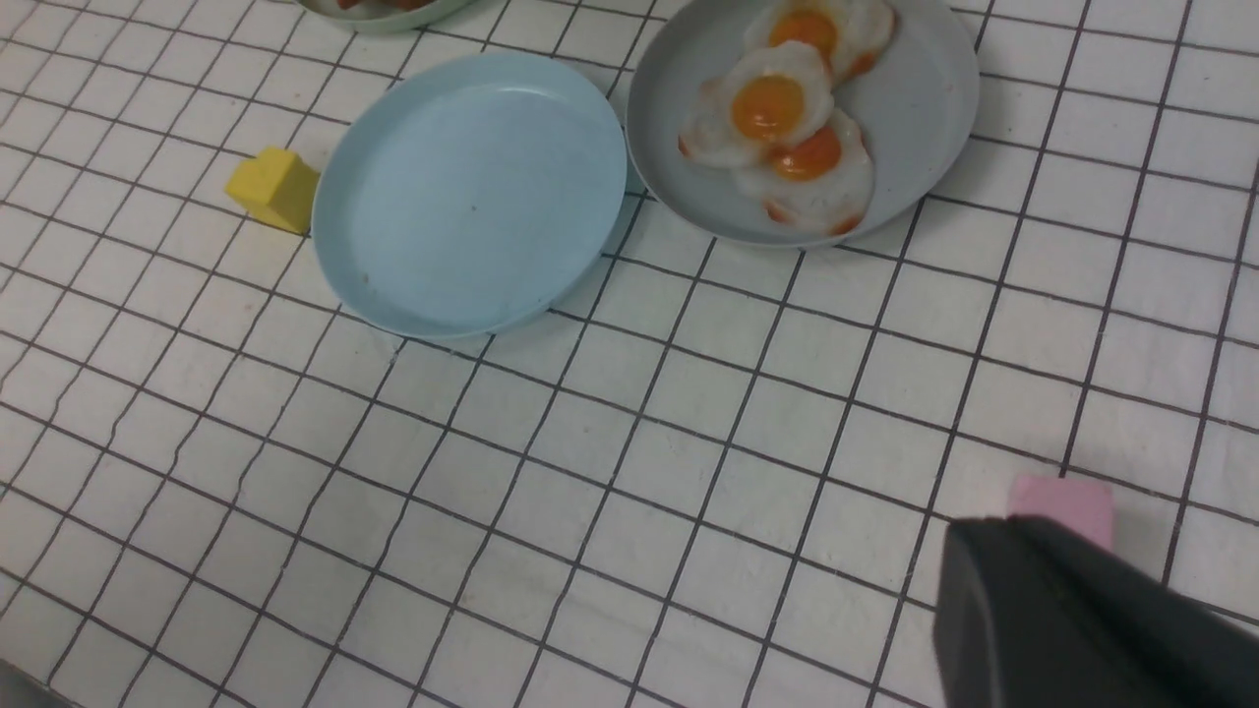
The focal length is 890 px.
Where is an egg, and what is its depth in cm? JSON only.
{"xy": [762, 106], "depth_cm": 47.9}
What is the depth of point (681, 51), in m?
0.52
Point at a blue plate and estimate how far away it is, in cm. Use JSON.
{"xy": [469, 195], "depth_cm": 52.2}
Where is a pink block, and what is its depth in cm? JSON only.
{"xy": [1068, 500], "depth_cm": 35.4}
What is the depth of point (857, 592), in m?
0.39
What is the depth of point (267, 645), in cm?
44.6
